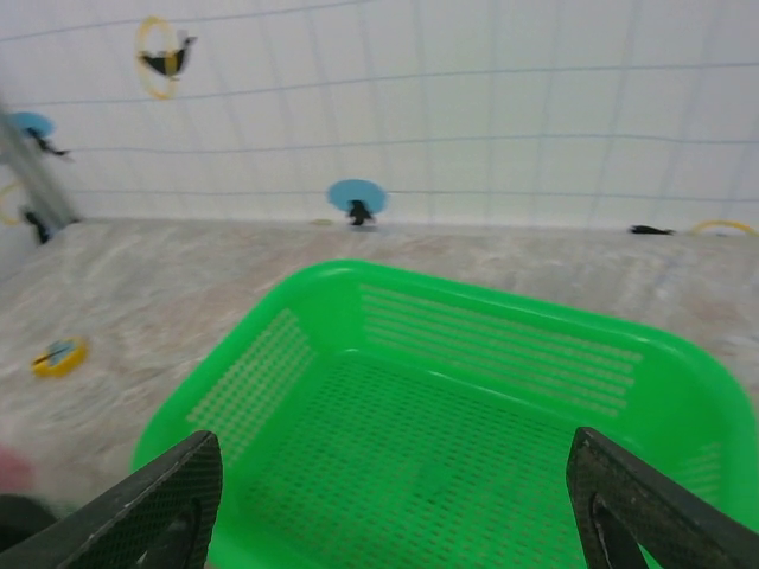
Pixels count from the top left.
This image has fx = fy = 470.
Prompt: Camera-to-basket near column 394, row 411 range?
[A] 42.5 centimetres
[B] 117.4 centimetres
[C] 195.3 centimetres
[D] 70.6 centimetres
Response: A

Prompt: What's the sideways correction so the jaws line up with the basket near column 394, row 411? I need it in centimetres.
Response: right by 0.4 centimetres

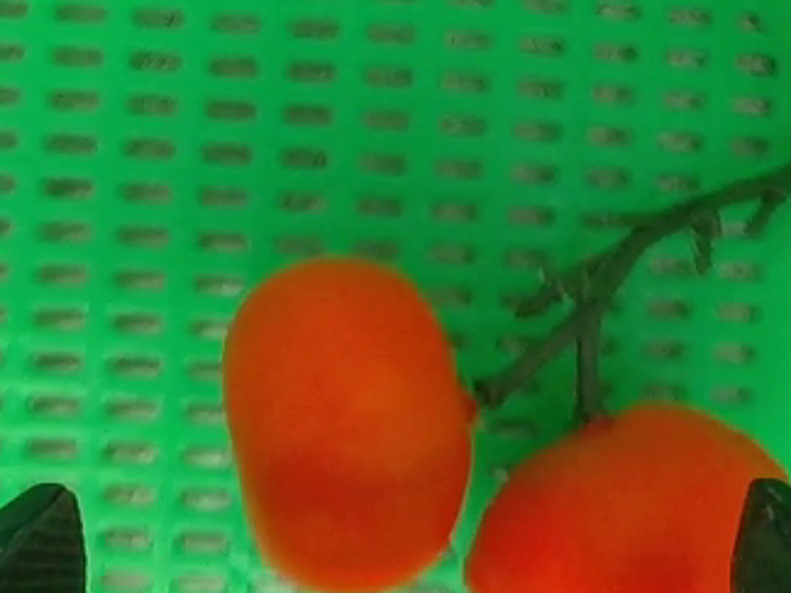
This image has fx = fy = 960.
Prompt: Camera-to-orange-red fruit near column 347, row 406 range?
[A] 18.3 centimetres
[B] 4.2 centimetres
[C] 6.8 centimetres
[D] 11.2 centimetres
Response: D

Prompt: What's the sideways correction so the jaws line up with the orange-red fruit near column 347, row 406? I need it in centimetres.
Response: left by 0.7 centimetres

